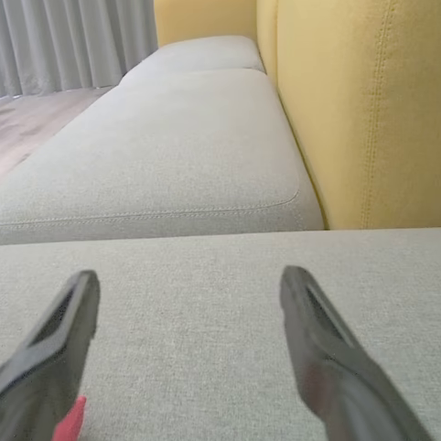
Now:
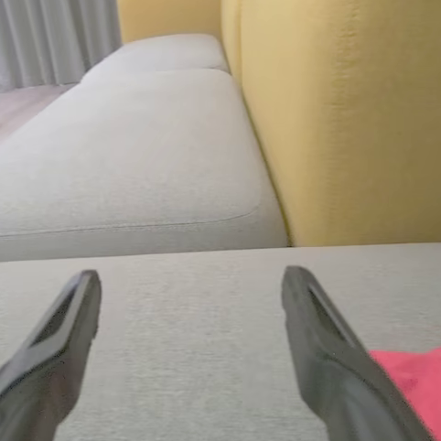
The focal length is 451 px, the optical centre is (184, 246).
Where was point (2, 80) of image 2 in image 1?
[41, 83]
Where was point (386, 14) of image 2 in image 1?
[423, 7]
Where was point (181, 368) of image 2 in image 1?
[230, 325]
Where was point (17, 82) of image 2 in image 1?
[56, 86]
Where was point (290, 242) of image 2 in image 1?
[326, 226]
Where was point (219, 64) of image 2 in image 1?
[254, 64]
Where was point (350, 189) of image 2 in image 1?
[387, 176]
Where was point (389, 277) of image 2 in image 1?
[424, 254]
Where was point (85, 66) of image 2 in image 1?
[121, 69]
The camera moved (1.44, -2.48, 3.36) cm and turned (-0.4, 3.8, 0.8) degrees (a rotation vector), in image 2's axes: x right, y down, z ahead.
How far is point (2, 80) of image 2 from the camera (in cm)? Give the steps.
Match in image 1: (41, 83)
Lens distortion: small
Corrected for the turn = (41, 83) rotated by (0.4, -3.8, -0.8) degrees = (5, 78)
Disparity in x = 5 − 2 = 3 px, too small to triangulate
Estimated depth ≈ 372.2 cm
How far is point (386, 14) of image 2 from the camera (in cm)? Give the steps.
Match in image 1: (423, 7)
Lens distortion: too large to triangulate
Estimated depth ≈ 42.2 cm
